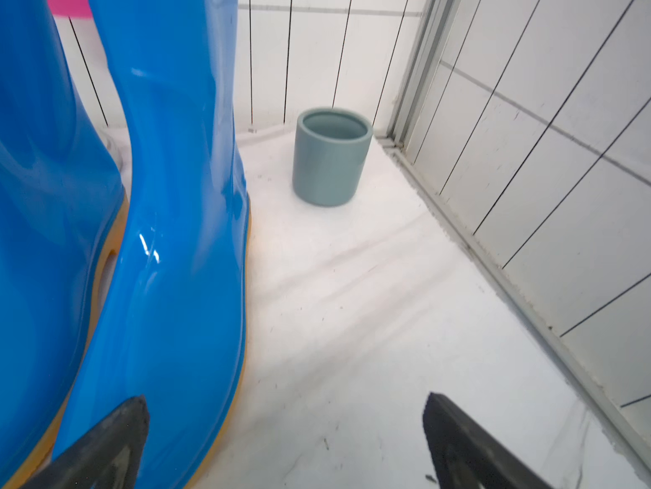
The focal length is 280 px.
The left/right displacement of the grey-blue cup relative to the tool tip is 4.6 cm to the right.
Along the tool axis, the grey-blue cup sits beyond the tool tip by 21.6 cm.
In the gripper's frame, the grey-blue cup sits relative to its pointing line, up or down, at 4.5 cm up.
